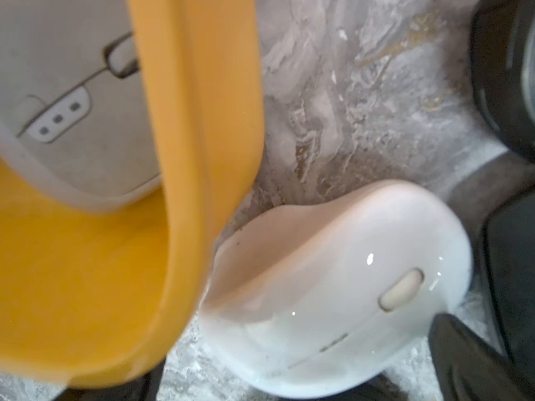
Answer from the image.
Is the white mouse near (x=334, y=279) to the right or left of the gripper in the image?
right

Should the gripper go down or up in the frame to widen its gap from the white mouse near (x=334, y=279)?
down

